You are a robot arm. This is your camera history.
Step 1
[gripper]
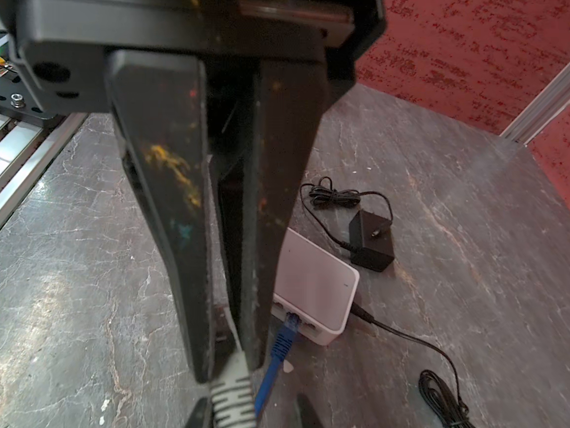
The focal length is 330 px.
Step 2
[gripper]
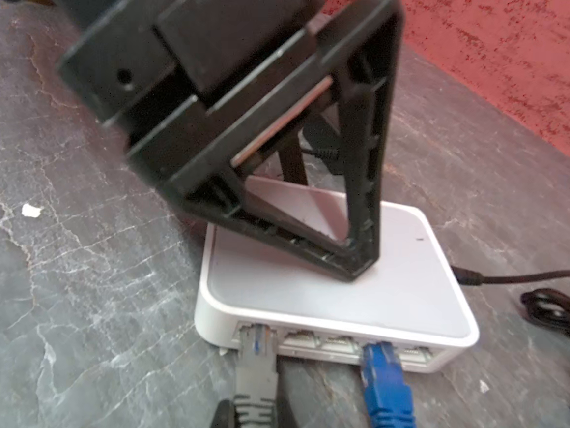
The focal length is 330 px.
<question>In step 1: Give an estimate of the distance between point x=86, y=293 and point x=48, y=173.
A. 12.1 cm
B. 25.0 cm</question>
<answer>A</answer>
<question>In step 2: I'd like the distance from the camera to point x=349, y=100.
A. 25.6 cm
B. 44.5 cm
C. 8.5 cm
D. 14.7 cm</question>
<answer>C</answer>
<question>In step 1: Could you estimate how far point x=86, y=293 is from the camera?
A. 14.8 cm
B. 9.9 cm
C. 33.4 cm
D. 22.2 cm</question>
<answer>D</answer>
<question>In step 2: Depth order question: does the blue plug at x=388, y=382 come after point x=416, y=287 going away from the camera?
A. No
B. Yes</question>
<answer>A</answer>
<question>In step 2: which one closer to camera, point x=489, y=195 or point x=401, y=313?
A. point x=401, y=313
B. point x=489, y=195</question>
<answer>A</answer>
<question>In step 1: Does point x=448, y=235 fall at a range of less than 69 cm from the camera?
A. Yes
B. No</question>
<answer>A</answer>
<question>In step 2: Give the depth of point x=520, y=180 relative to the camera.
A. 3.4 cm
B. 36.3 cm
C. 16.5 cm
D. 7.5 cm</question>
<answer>B</answer>
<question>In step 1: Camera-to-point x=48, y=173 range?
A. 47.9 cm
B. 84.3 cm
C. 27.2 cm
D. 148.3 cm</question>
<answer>C</answer>
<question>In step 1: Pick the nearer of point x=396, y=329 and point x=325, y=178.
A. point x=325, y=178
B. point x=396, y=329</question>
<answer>B</answer>
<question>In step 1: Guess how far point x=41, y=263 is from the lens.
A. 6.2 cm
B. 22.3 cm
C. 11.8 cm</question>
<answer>B</answer>
